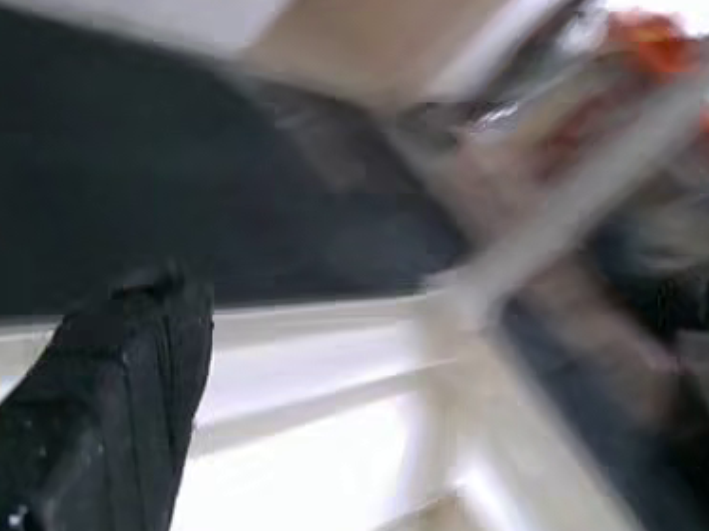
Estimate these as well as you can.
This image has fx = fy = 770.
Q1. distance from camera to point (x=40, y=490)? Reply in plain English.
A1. The z-distance from the camera to point (x=40, y=490) is 6.1 centimetres.

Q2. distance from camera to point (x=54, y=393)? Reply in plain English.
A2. The z-distance from the camera to point (x=54, y=393) is 7.1 centimetres.

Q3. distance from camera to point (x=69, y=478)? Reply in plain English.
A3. The z-distance from the camera to point (x=69, y=478) is 6.3 centimetres.

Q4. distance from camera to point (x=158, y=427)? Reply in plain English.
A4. The z-distance from the camera to point (x=158, y=427) is 8.5 centimetres.

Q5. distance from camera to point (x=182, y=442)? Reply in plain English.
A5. The z-distance from the camera to point (x=182, y=442) is 9.5 centimetres.

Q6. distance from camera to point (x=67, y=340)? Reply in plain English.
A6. The z-distance from the camera to point (x=67, y=340) is 8.1 centimetres.

